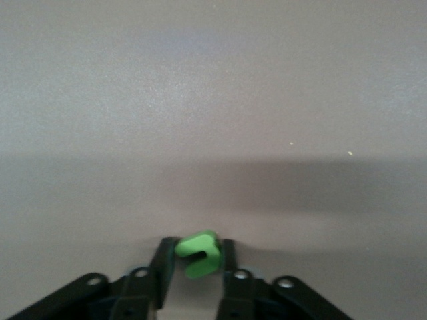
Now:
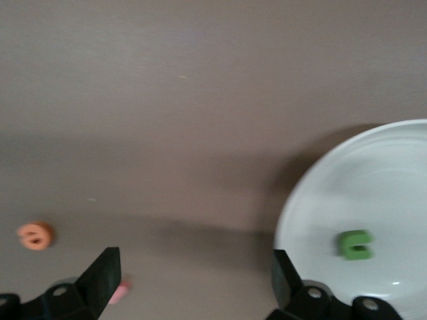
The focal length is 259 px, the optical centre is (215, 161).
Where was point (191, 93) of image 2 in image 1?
[371, 175]
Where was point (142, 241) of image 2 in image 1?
out of view
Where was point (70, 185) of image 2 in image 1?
[191, 306]
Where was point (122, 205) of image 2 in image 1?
out of view
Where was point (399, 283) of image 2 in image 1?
out of view
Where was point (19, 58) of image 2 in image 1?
[125, 141]
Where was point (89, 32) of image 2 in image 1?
[224, 101]
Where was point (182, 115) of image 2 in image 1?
[358, 206]
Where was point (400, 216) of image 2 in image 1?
out of view
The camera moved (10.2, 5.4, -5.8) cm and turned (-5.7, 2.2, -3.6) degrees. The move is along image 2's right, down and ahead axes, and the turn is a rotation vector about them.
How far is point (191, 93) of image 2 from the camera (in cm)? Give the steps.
Match in image 1: (371, 175)
Lens distortion: small
With the camera's turn undone = (371, 175) rotated by (5.7, -2.2, 3.6) degrees = (357, 158)
Disparity in x = 357 − 191 = 166 px
Pixels from centre = 357 − 215 = 142 px
Depth = (focal length × move right − pixels from centre × move ahead) / disparity = (259 × 10.2 − 142 × (-5.8)) / 166 = (2641.8 − (-823.6)) / 166 = 3465.4 / 166 = 20.9 cm
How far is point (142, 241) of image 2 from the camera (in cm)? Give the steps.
Match in image 1: out of view, so can't triangulate
Depth by eye ≈ 23.4 cm
